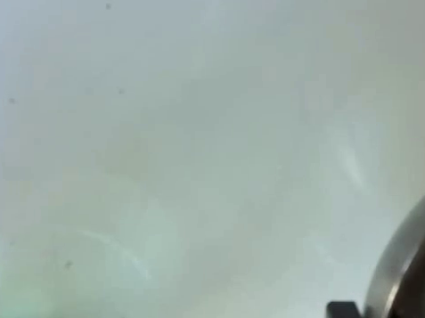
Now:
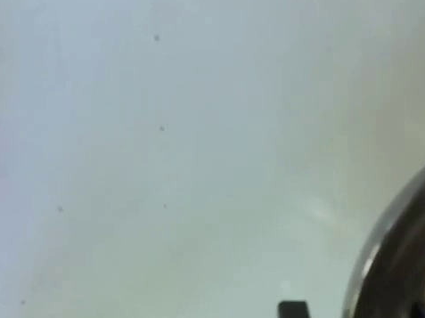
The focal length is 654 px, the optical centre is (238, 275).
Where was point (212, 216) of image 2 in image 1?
[172, 99]
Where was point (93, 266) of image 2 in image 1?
[55, 158]
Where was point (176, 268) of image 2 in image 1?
[140, 155]
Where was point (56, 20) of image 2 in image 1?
out of view
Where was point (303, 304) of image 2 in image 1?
moved
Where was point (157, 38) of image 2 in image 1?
out of view
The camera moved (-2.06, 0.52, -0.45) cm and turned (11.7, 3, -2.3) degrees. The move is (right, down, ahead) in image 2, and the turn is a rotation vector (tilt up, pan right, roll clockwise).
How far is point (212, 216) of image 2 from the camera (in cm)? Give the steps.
Same point in image 1: (172, 99)
Lens distortion: small
With the camera's turn undone = (172, 99) rotated by (-11.7, -3, 2.3) degrees = (144, 233)
Parallax in x = 144 - 212 = -68 px
Pixels from centre = 144 - 238 = -94 px
Depth = (focal length × move right - pixels from centre × move ahead) / parallax = (654 × (-2.06) - (-94) × (-0.45)) / (-68) = (-1347.24 - 42.3) / (-68) = -1389.54 / (-68) = 20.4 cm
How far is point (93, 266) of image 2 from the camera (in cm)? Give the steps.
Same point in image 1: (55, 158)
Lens distortion: small
With the camera's turn undone = (55, 158) rotated by (-11.7, -3, 2.3) degrees = (23, 284)
Parallax in x = 23 - 93 = -70 px
Pixels from centre = 23 - 238 = -215 px
Depth = (focal length × move right - pixels from centre × move ahead) / parallax = (654 × (-2.06) - (-215) × (-0.45)) / (-70) = (-1347.24 - 96.75) / (-70) = -1443.99 / (-70) = 20.6 cm
